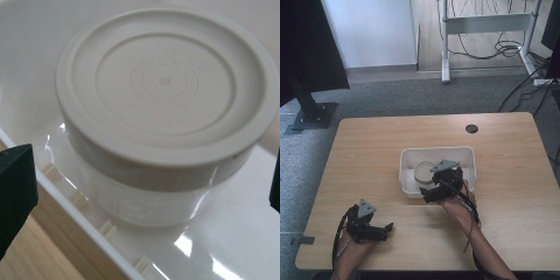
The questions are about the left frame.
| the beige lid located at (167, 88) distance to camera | 10 centimetres |
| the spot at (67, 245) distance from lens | 14 centimetres |
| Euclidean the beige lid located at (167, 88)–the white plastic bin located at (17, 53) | 9 centimetres |
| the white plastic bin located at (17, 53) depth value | 13 centimetres |
